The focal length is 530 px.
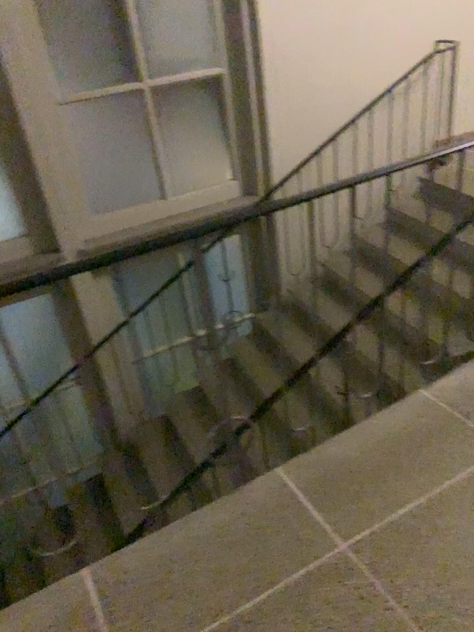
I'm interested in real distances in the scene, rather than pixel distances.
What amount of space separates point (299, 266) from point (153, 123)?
1673 mm

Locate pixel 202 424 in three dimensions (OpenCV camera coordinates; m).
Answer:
(-0.26, 0.89, 4.05)

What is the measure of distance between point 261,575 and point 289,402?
128 cm

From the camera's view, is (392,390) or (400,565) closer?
(400,565)

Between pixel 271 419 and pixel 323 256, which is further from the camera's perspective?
pixel 323 256

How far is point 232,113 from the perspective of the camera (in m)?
4.09

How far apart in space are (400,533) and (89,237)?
3117mm

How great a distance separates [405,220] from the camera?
4.09 meters

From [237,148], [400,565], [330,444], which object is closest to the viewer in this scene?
[400,565]

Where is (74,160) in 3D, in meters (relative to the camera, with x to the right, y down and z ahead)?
(-1.14, -1.05, 3.73)

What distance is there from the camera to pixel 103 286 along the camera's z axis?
4.19 m

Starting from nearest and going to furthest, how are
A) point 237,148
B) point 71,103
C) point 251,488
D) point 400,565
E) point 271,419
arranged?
point 400,565 < point 251,488 < point 271,419 < point 71,103 < point 237,148

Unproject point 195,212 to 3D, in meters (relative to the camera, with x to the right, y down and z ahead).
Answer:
(-0.33, -0.79, 4.28)

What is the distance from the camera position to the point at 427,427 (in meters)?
1.89

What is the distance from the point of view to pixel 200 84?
3.96m

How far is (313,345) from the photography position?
3.88m

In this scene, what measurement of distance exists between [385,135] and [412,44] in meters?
0.73

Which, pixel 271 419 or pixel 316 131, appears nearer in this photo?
pixel 271 419

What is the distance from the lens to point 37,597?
152 cm

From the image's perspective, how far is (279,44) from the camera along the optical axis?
386 centimetres

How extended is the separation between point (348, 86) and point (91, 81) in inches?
80.2

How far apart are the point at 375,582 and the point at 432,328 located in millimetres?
2171

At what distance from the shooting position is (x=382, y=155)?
4.62 metres
